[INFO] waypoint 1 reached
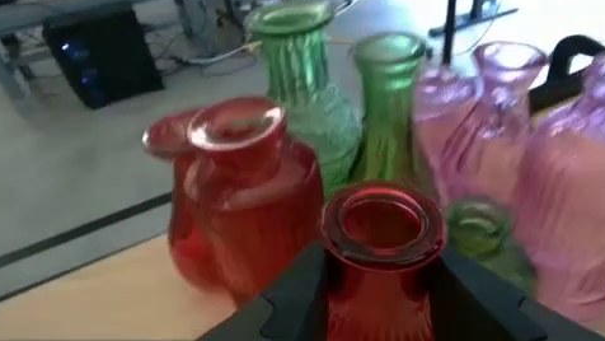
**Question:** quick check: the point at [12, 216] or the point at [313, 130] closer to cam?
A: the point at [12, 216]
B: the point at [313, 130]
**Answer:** B

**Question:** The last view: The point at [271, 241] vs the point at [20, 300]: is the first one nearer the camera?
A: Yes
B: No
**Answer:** A

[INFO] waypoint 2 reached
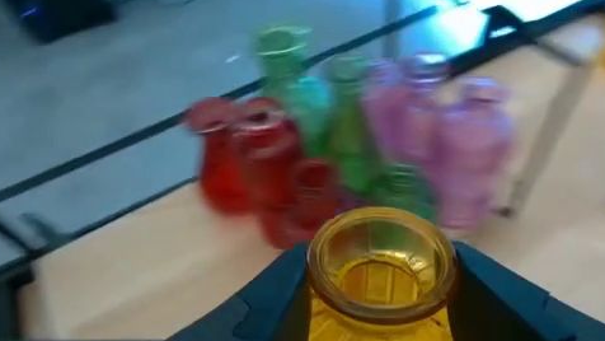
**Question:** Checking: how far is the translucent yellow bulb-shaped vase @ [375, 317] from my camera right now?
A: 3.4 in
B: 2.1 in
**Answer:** A

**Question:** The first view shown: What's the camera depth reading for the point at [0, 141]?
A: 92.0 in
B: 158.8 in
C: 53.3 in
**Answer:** A

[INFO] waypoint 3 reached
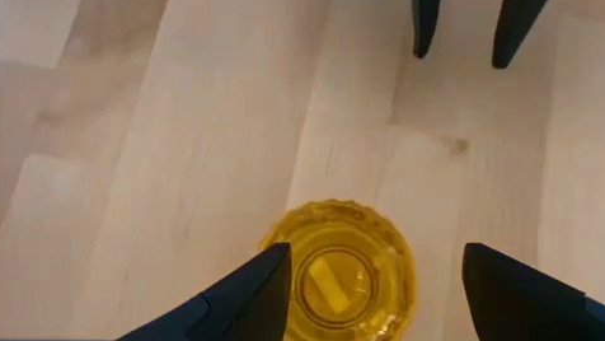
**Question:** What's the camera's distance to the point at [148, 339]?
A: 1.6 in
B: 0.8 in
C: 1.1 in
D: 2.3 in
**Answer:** D

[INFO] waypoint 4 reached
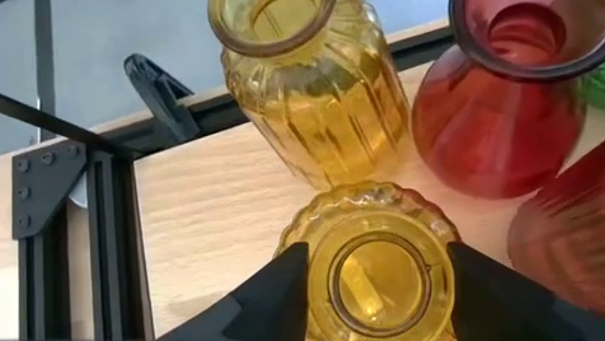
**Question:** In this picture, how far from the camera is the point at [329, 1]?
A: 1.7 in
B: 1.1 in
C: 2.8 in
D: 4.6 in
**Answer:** D

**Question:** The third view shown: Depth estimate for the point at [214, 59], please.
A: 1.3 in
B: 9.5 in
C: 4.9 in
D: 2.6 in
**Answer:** B

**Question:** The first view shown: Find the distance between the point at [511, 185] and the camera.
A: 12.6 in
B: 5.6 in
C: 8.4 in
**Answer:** C

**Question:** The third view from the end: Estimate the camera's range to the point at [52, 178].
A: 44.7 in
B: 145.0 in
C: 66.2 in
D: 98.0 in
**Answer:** C

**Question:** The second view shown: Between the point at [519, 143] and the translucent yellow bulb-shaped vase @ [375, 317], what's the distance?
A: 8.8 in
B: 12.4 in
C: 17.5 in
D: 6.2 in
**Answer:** C

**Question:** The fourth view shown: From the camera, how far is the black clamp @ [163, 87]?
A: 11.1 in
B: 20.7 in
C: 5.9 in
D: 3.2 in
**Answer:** A

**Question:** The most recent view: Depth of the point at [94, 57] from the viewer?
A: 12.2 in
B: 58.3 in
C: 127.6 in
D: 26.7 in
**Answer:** B

